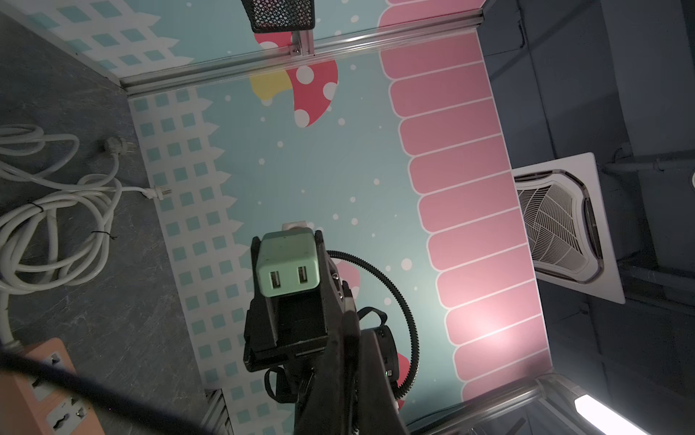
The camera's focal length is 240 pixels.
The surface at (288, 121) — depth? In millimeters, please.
about 650 millimeters
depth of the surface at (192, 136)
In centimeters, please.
about 62.4 centimeters
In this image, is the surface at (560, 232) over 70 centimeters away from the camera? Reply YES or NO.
YES
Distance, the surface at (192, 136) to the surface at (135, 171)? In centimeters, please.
about 15.6 centimeters
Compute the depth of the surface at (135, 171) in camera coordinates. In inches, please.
about 20.3 inches
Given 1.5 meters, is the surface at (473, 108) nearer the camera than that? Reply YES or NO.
YES
